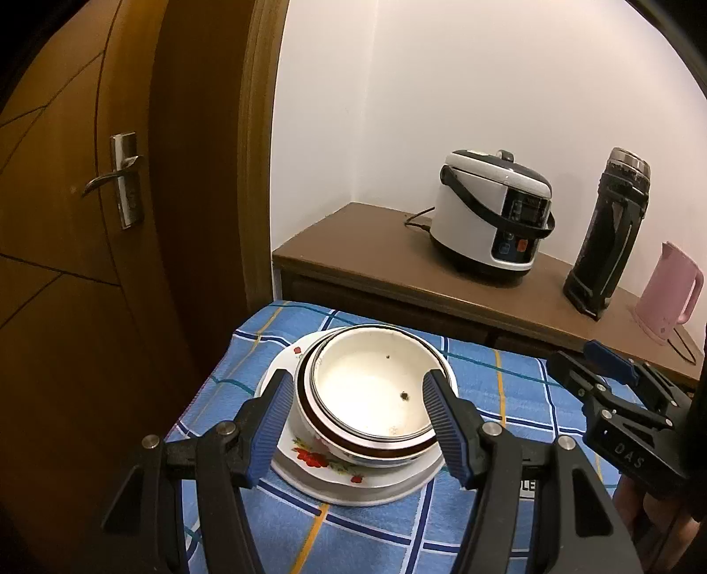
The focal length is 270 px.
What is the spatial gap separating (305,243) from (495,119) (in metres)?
0.582

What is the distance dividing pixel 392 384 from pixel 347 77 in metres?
0.607

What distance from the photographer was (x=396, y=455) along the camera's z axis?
15.4cm

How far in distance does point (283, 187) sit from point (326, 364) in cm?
30.6

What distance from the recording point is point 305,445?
0.194 m

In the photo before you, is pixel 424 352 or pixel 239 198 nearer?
pixel 424 352

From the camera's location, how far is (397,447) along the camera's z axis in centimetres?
15.6

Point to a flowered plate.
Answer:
[318,457]

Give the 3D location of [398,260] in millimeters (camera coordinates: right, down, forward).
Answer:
(72, -75, 456)

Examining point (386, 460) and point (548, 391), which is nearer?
point (386, 460)

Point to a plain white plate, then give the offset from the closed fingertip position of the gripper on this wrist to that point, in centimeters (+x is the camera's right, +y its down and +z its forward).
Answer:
(376,495), offset (1.6, 11.8, 4.7)

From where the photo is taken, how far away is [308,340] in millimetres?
286

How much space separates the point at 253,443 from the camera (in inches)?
2.77

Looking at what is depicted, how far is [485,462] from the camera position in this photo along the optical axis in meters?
0.063

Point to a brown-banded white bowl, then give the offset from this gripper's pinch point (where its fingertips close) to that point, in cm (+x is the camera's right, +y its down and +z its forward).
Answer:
(376,393), offset (1.8, 4.6, 10.4)

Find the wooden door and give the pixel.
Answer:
[66,265]

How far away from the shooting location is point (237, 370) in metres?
0.286

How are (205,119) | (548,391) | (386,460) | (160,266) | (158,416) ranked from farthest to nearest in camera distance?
(158,416), (160,266), (548,391), (205,119), (386,460)

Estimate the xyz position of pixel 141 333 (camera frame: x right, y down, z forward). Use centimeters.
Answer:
(-40.3, 5.5, 38.9)

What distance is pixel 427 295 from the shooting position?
38.5 centimetres

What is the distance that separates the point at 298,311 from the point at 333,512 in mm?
271
